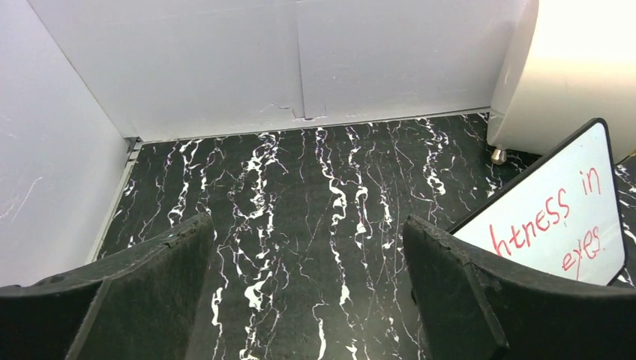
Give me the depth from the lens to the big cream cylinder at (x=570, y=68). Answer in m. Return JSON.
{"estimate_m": 0.406}
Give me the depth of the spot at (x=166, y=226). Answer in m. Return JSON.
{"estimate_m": 0.536}
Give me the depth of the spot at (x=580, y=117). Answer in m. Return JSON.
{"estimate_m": 0.426}
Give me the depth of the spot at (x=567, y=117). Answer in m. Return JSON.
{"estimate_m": 0.434}
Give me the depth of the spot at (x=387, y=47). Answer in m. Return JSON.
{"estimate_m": 0.585}
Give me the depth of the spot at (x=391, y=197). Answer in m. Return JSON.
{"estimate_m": 0.542}
